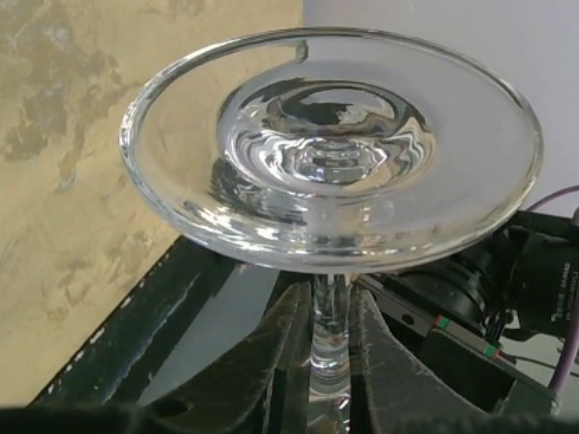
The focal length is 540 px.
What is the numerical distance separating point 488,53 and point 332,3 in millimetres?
257

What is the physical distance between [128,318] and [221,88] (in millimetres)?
413

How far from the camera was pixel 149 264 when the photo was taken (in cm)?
55.1

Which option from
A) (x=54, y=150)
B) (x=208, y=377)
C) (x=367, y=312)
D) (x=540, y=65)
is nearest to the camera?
(x=208, y=377)

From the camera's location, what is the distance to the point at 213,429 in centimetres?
6.5

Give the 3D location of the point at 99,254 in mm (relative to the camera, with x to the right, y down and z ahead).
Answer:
(-156, 31, 471)

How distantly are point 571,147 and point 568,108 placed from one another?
0.069 m

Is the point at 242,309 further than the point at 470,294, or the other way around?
the point at 242,309

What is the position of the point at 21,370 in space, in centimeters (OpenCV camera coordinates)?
(-18.8, 10.9, 41.0)

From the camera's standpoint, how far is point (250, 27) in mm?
672

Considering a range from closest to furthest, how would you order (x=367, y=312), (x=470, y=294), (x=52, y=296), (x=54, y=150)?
(x=367, y=312) → (x=470, y=294) → (x=54, y=150) → (x=52, y=296)

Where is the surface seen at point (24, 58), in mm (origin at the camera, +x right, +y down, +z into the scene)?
(-165, -99, 357)

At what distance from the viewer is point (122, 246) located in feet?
1.647

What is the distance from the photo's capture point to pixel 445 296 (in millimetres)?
266

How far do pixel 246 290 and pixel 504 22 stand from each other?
0.556 meters

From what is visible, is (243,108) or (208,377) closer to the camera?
(208,377)

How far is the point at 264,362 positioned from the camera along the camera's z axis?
95mm

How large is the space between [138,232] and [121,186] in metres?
0.055

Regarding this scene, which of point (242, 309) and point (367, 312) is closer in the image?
point (367, 312)

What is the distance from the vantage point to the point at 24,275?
0.394 meters

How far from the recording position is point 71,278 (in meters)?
0.443

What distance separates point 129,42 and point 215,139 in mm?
353

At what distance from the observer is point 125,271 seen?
512 millimetres
